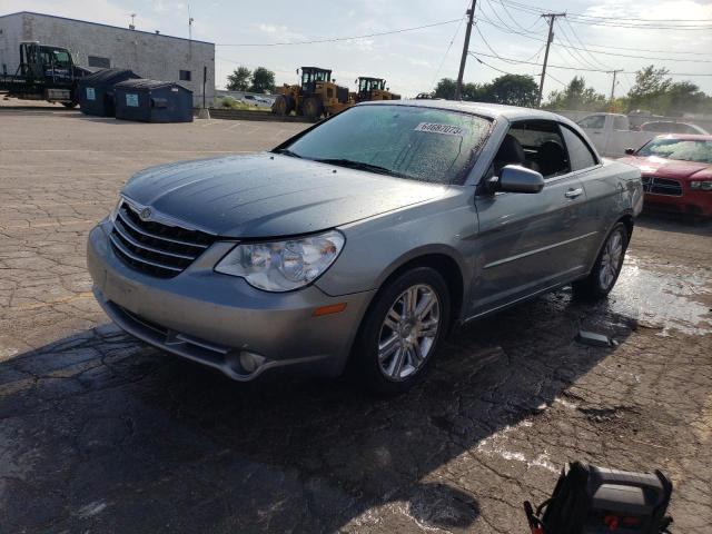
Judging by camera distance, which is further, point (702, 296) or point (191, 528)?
point (702, 296)

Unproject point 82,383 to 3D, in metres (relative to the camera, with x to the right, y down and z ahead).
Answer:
(-1.49, 0.63, 3.21)

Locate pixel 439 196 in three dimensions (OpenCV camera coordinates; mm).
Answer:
(472, -397, 3311)

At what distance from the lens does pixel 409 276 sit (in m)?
3.06

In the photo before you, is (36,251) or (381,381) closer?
(381,381)

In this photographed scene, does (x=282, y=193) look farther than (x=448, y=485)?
Yes

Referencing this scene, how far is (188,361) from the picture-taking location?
274cm

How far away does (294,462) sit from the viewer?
267 cm

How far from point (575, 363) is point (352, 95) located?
33.3m

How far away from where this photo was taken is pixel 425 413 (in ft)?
10.5

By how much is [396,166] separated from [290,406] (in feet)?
5.25

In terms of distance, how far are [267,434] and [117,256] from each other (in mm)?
1238

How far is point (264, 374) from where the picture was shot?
8.79 feet

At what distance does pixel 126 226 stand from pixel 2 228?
3635mm

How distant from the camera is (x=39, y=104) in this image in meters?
34.9

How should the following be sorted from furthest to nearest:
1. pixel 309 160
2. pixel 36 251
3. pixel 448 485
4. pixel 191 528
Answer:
pixel 36 251, pixel 309 160, pixel 448 485, pixel 191 528

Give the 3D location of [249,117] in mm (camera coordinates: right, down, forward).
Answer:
(-5847, -8235, 32406)

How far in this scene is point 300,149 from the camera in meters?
4.29

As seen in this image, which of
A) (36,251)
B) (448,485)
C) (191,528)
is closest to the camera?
(191,528)

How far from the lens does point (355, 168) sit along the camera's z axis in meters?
3.73

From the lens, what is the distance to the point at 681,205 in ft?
32.0

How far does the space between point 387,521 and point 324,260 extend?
3.73ft

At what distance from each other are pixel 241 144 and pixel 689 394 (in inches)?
634
